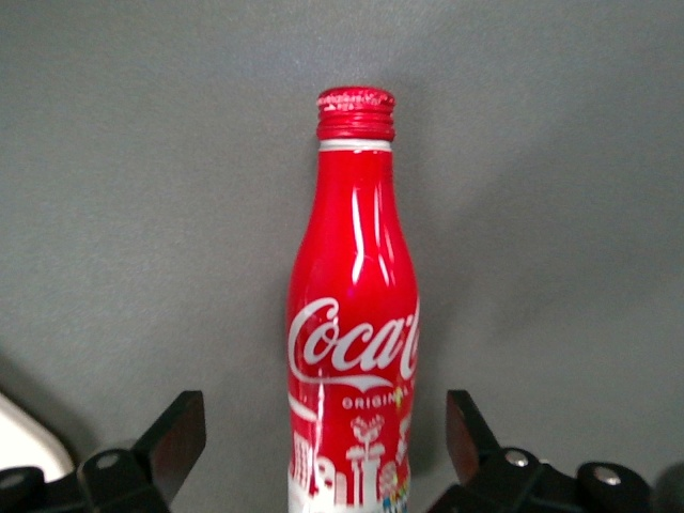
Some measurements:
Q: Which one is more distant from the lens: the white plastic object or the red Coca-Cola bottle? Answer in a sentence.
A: Measured from the camera, the farther of the white plastic object and the red Coca-Cola bottle is the white plastic object.
